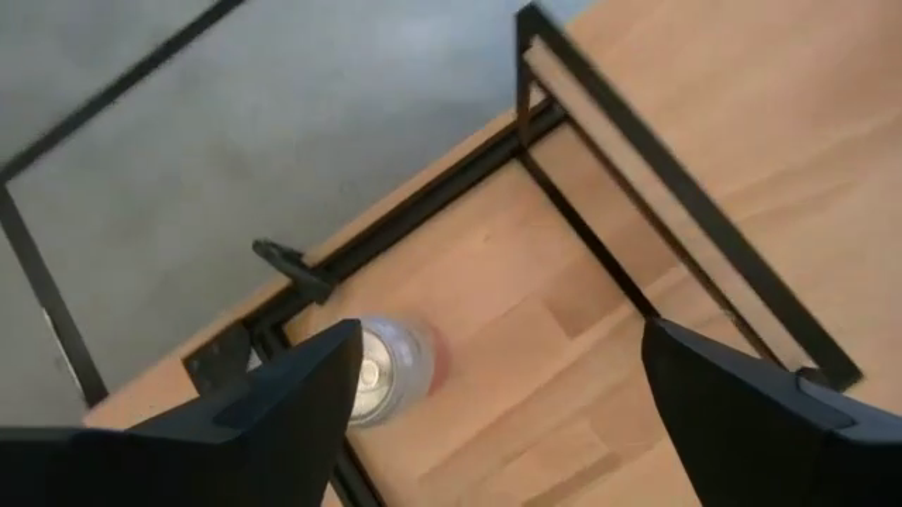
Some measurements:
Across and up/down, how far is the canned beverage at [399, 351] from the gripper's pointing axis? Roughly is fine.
0.04 metres to the left, 0.08 metres down
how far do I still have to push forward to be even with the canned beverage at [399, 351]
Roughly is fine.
0.13 metres
